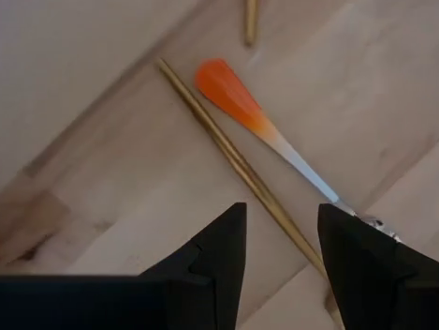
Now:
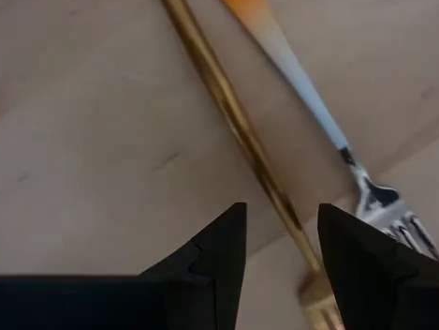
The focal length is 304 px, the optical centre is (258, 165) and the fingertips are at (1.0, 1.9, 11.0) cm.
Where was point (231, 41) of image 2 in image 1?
[251, 147]
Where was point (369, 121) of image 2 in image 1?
[349, 179]
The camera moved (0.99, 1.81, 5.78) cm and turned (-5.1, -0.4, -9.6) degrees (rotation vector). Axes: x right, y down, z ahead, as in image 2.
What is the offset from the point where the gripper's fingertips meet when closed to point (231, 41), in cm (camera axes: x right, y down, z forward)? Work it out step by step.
Same point in image 1: (251, 147)
Lens distortion: small
Without the rotation = (251, 147) rotated by (5.1, 0.4, 9.6) degrees = (258, 119)
Disparity in y = 119 - 41 = 78 px
Pixels from centre = 119 - 165 = -46 px
Depth = (focal length × move down - pixels from centre × move ahead) / disparity = (304 × 1.81 - (-46) × 5.78) / 78 = (550.24 - (-265.88)) / 78 = 816.12 / 78 = 10.5 cm
Right of the camera = (x - centre x) × depth / focal length = (231 - 258) × 10.5 / 304 = -0.9 cm
Down from the camera = (y - centre y) × depth / focal length = (41 - 165) × 10.5 / 304 = -4.3 cm
From the fingertips = (right, down, depth) - fingertips = (-0.9, -4.3, 10.5) - (1.0, 1.9, 11.0) = (-1.9, -6.2, -0.5) cm
Would the fingertips close on that exact spot? no
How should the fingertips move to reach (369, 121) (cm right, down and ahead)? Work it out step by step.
Same point in image 1: (349, 179)
Lens distortion: small
Without the rotation = (349, 179) rotated by (5.1, 0.4, 9.6) degrees = (350, 167)
Disparity in y = 167 - 121 = 46 px
Pixels from centre = 167 - 165 = 2 px
Depth = (focal length × move down - pixels from centre × move ahead) / disparity = (304 × 1.81 - 2 × 5.78) / 46 = (550.24 - 11.56) / 46 = 538.68 / 46 = 11.7 cm
Right of the camera = (x - centre x) × depth / focal length = (369 - 258) × 11.7 / 304 = 4.3 cm
Down from the camera = (y - centre y) × depth / focal length = (121 - 165) × 11.7 / 304 = -1.7 cm
From the fingertips = (right, down, depth) - fingertips = (4.3, -1.7, 11.7) - (1.0, 1.9, 11.0) = (3.3, -3.6, 0.7) cm
Would the fingertips close on that exact spot? no
